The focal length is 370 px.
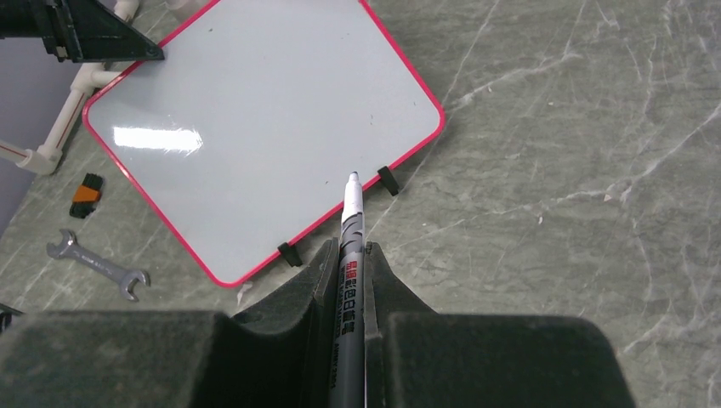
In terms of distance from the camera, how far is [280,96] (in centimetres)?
42.9

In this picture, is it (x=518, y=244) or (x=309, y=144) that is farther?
(x=309, y=144)

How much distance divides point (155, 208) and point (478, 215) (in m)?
0.384

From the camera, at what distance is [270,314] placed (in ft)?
0.241

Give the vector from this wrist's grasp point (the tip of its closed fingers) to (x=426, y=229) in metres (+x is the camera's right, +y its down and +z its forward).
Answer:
(0.076, 0.014, 0.292)

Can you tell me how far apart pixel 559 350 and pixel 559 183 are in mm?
438

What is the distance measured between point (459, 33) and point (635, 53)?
222 millimetres

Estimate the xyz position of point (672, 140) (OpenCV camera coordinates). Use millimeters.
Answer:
(337, -68, 403)

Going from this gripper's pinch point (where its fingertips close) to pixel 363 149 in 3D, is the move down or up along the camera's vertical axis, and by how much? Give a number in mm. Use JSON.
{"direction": "up", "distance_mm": 82}

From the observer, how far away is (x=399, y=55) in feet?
1.419

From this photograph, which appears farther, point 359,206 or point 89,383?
point 359,206

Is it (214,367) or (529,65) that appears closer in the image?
(214,367)

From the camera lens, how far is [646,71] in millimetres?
438

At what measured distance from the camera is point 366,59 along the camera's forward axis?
0.430 meters

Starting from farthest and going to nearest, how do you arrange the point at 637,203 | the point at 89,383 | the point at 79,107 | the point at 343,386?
the point at 79,107 > the point at 637,203 > the point at 343,386 > the point at 89,383

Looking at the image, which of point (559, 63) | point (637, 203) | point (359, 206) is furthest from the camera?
point (559, 63)

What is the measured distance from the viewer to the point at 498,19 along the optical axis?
1.704 ft

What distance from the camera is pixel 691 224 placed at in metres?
0.370

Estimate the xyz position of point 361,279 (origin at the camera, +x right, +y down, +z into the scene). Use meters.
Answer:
(-0.002, 0.025, 0.121)

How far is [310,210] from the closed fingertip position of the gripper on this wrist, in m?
0.307

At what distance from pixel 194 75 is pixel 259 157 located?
4.63 inches

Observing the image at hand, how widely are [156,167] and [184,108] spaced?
0.077 meters

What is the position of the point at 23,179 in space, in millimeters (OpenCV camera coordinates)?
(-630, -41, 668)

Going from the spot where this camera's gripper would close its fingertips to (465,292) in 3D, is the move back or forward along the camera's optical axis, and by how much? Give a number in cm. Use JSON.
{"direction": "forward", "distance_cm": 25.6}

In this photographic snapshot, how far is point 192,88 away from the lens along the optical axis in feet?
1.385

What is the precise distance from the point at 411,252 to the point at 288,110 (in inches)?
8.71

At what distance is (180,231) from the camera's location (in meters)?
0.443
